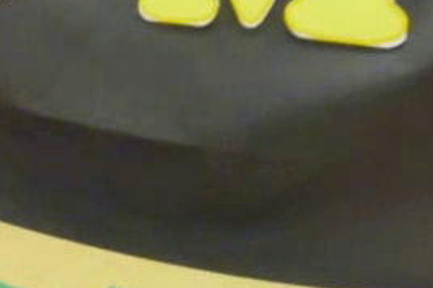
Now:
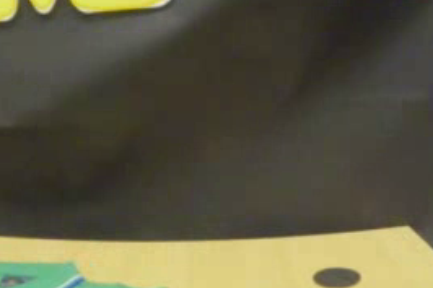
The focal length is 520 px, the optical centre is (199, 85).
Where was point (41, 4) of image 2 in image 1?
[248, 16]
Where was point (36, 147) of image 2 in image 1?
[210, 171]
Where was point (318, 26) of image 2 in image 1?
out of view
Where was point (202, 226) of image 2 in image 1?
[364, 278]
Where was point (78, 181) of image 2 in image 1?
[247, 214]
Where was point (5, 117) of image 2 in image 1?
[182, 134]
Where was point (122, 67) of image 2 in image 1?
[328, 103]
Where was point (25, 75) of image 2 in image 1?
[211, 90]
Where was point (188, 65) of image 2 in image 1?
[403, 114]
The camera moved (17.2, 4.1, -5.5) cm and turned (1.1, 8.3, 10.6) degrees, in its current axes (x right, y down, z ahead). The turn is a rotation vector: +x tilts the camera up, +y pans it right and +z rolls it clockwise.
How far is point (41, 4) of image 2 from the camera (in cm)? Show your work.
Match in image 1: (248, 16)
Lens distortion: too large to triangulate
Estimated depth: about 68.1 cm
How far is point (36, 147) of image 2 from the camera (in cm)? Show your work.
Match in image 1: (210, 171)
Lens distortion: too large to triangulate
Estimated depth: about 69.9 cm
